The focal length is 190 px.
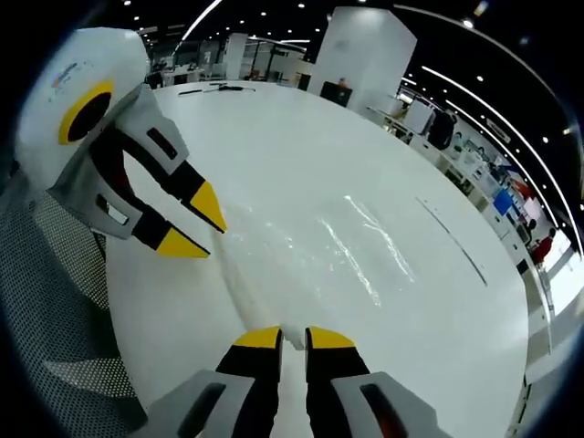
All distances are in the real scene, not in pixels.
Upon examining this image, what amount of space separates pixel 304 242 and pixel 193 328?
149 millimetres

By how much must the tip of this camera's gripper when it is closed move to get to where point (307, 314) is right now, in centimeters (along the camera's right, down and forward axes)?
(0.2, 2.1, 3.8)

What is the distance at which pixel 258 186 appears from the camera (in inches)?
10.61

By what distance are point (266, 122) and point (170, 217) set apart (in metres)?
0.41

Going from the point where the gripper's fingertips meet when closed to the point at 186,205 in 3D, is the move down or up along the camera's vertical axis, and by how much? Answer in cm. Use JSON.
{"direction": "up", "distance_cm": 7.4}

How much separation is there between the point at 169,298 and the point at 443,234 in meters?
0.49

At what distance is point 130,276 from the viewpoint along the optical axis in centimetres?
13.6

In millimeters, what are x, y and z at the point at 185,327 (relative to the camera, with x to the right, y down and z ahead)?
(-89, 80, 129)

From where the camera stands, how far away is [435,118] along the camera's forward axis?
1483 mm

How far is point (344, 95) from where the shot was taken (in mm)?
1813

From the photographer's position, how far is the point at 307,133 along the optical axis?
1.566ft

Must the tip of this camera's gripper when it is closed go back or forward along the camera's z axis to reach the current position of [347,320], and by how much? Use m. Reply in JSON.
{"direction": "forward", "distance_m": 0.042}

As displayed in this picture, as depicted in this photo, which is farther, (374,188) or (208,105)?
(208,105)

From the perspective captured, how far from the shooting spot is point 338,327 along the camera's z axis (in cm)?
16.3

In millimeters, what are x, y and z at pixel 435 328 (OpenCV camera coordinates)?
(189, 129, 178)

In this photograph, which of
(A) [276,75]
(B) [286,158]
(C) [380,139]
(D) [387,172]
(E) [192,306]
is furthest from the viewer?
(A) [276,75]

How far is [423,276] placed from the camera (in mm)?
234

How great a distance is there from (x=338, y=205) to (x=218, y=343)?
0.24m

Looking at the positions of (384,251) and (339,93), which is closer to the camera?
(384,251)

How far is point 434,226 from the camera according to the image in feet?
1.12

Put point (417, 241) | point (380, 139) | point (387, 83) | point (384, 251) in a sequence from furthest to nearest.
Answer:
1. point (387, 83)
2. point (380, 139)
3. point (417, 241)
4. point (384, 251)

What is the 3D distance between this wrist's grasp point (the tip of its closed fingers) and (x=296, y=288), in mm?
54

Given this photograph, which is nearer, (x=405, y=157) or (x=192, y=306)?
(x=192, y=306)

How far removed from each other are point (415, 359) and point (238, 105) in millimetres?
794

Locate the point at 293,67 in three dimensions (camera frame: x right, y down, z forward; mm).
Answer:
(16, -4564, 3912)

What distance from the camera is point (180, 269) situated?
0.526 feet

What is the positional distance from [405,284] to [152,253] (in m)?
0.30
